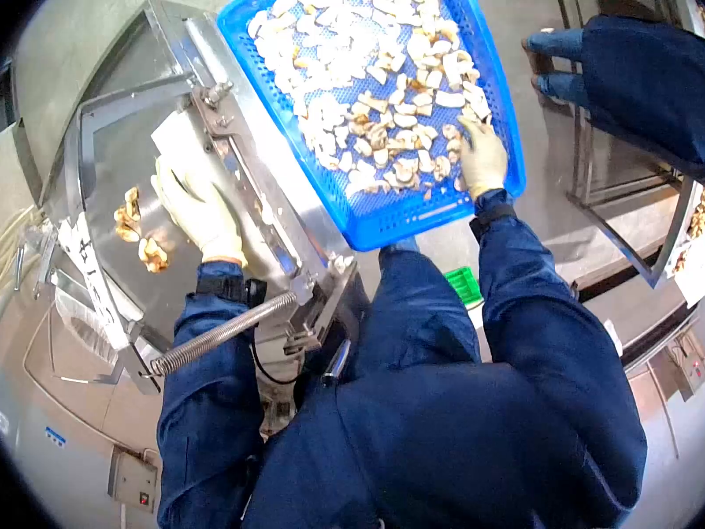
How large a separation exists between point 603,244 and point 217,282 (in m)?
2.040

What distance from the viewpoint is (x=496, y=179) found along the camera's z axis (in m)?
0.411

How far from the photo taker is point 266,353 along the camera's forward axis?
155.3 centimetres

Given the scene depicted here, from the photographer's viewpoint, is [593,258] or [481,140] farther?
[593,258]

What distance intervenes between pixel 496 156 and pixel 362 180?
0.930ft

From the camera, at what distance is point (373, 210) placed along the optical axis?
0.627 meters

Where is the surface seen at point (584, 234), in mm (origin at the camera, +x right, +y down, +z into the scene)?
(1298, -159, 1107)

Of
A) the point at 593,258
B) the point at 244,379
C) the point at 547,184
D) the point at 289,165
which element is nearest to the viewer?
the point at 244,379

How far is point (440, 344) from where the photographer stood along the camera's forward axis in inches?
14.56

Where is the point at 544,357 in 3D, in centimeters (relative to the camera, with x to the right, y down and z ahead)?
(15.5, 7.9, 17.2)

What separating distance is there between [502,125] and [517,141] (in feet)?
0.187

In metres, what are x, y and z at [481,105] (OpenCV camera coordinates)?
(0.257, -0.321, 0.432)

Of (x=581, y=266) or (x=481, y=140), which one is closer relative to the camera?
(x=481, y=140)

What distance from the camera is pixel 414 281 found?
57.6 centimetres

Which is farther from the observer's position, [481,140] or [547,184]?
[547,184]

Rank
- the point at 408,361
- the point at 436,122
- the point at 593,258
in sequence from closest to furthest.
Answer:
1. the point at 408,361
2. the point at 436,122
3. the point at 593,258

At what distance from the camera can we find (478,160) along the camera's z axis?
1.333 ft

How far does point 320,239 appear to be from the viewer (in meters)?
0.451

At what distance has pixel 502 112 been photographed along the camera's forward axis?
40.6 cm

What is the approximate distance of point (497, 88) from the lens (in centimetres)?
37.1

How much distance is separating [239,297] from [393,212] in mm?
411

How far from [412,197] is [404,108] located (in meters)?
0.204

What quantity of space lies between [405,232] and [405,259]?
0.333ft
